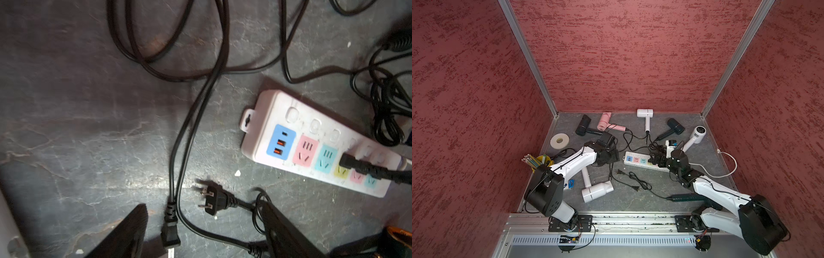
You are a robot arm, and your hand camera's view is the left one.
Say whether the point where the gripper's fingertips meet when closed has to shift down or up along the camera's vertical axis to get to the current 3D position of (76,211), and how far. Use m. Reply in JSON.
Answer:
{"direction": "down", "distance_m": 0.027}

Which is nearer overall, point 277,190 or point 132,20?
point 132,20

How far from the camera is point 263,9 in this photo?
0.164 meters

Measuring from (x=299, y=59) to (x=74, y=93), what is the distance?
0.834 feet

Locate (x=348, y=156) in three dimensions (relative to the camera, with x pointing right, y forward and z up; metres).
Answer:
(0.200, 0.200, -0.037)

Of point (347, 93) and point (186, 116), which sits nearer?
point (186, 116)

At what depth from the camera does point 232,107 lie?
6.87 inches

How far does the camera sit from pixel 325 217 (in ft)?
0.880

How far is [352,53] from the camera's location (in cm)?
21.7

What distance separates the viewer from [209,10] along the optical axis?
14.7 cm

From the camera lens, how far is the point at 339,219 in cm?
28.3

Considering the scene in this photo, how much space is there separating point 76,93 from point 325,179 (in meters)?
0.308

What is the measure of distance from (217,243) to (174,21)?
26.1 centimetres

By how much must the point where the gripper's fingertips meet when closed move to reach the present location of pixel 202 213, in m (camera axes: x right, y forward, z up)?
(-0.002, 0.093, -0.053)

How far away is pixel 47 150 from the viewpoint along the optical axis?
0.420 ft

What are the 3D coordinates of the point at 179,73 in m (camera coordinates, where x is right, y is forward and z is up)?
(-0.026, 0.149, 0.053)

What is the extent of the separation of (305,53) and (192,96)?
163 millimetres

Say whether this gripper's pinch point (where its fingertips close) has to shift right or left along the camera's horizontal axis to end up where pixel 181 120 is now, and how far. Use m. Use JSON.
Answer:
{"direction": "left", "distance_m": 0.025}

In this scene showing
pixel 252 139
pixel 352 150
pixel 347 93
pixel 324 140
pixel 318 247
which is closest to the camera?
pixel 252 139

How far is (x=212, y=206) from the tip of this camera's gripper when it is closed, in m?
0.080

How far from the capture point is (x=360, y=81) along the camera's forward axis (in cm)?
23.3

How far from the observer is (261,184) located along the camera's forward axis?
20.9 centimetres

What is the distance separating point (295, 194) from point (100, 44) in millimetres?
310

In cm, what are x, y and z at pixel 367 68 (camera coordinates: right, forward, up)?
(24.5, 21.7, 8.4)

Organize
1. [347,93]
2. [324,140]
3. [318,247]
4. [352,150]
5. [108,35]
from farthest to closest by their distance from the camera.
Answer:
[318,247]
[347,93]
[352,150]
[324,140]
[108,35]

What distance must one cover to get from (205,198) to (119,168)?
106mm

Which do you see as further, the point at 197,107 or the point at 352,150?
the point at 352,150
